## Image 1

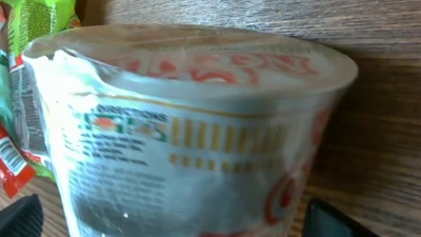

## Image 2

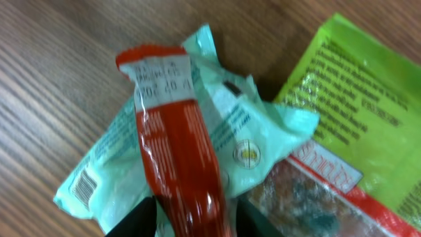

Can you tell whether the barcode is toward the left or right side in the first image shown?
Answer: left
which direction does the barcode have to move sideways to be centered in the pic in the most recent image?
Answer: right
